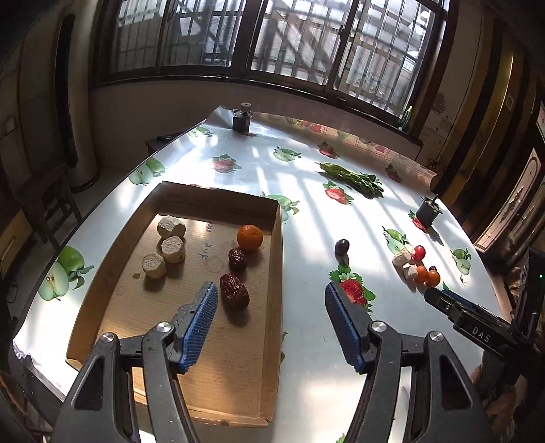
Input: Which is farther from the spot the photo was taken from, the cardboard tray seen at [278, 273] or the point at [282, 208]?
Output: point at [282, 208]
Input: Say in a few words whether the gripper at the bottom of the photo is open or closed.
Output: Open, with its fingers spread apart.
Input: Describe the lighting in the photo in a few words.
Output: Bright daylight from windows, with glare.
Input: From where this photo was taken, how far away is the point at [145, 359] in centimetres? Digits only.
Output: 5
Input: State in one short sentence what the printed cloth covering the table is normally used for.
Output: It is normally used to protect and decorate a table.
